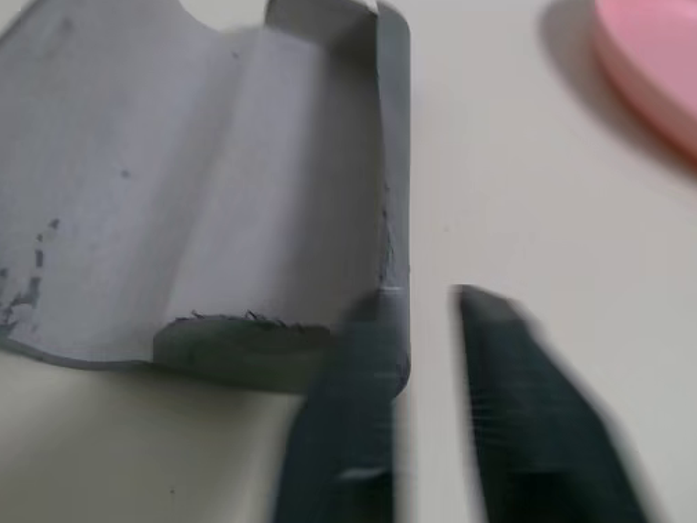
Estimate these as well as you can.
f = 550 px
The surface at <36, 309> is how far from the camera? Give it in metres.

0.123 m

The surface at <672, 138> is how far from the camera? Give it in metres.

0.235 m

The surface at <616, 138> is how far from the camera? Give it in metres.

0.232 m

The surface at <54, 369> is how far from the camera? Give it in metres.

0.124 m

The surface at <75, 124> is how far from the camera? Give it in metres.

0.145 m

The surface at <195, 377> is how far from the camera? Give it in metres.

0.125 m

